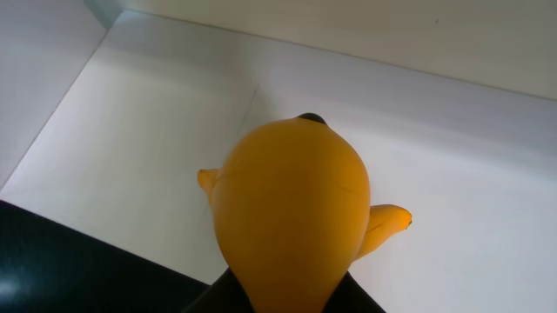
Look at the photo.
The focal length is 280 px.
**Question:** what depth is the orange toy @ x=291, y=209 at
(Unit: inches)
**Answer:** 2.8 in.

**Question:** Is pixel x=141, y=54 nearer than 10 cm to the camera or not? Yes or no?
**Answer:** No.

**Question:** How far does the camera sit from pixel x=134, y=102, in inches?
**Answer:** 9.0 in.

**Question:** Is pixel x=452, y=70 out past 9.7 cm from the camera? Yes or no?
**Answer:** Yes.

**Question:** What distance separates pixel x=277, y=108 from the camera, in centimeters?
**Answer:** 21.4 cm.

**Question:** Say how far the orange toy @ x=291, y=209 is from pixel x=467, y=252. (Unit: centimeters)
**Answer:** 15.4 cm.

